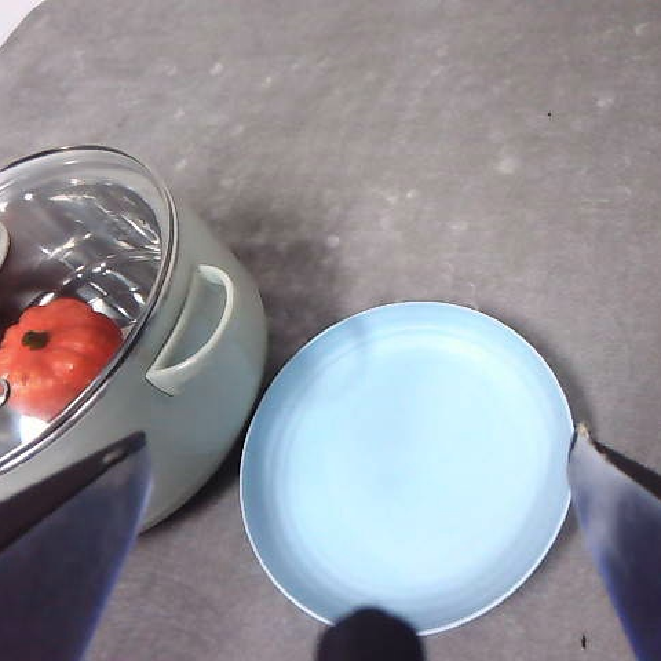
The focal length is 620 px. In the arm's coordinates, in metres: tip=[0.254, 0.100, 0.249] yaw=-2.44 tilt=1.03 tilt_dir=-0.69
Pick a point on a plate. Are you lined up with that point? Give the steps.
Plate: at (412, 462)
Spot straight below the gripper: (487, 644)
Offset right in the picture ≈ -0.033 m
Offset up in the picture ≈ 0.099 m
Picture right, in the arm's axes = (cos(yaw), sin(yaw)) = (cos(-2.44), sin(-2.44)) = (-0.764, -0.645)
Picture up, in the arm's axes = (-sin(yaw), cos(yaw)) = (0.645, -0.764)
Move = offset right * picture right + offset up * picture up = -0.033 * (-0.764, -0.645) + 0.099 * (0.645, -0.764) = (0.089, -0.054) m
Target = tip + move = (0.254, 0.100) + (0.089, -0.054) = (0.343, 0.046) m
Length of the move = sqrt(0.089^2 + (-0.054)^2) = 0.104 m
Lined up (within 0.02 m)? 0.104 >= 0.02, so no
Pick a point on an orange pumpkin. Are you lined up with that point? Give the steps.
Orange pumpkin: at (55, 354)
Spot straight below the gripper: (487, 644)
Offset right in the picture ≈ -0.228 m
Offset up in the picture ≈ 0.148 m
Picture right, in the arm's axes = (cos(yaw), sin(yaw)) = (cos(-2.44), sin(-2.44)) = (-0.764, -0.645)
Picture up, in the arm's axes = (-sin(yaw), cos(yaw)) = (0.645, -0.764)
Move = offset right * picture right + offset up * picture up = -0.228 * (-0.764, -0.645) + 0.148 * (0.645, -0.764) = (0.270, 0.034) m
Target = tip + move = (0.254, 0.100) + (0.270, 0.034) = (0.524, 0.134) m
Length of the move = sqrt(0.270^2 + 0.034^2) = 0.272 m
Lined up (within 0.02 m)? 0.272 >= 0.02, so no
